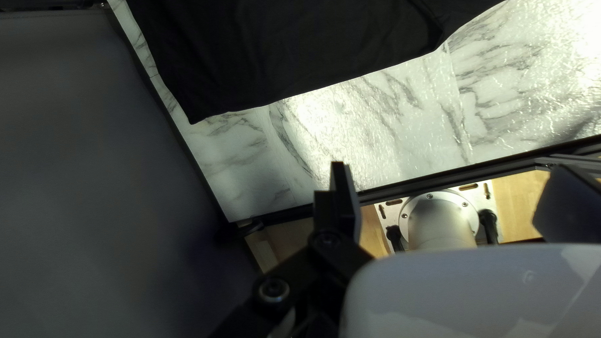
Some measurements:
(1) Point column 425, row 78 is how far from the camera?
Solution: 0.482 meters, roughly.
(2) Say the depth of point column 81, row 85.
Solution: Depth: 0.502 meters.
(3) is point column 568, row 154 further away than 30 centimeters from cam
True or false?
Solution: True.
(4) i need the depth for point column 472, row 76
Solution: Close to 0.466 meters.
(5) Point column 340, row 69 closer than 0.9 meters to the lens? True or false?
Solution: True.
